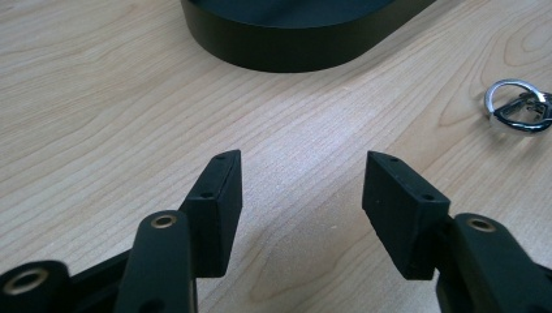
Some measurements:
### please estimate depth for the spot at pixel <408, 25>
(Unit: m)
0.200

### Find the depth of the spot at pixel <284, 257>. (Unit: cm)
11.5

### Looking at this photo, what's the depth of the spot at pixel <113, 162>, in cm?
14.1

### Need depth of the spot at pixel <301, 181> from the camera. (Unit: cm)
13.4

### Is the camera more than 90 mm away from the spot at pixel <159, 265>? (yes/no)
No

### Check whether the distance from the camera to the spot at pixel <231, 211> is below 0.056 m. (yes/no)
No

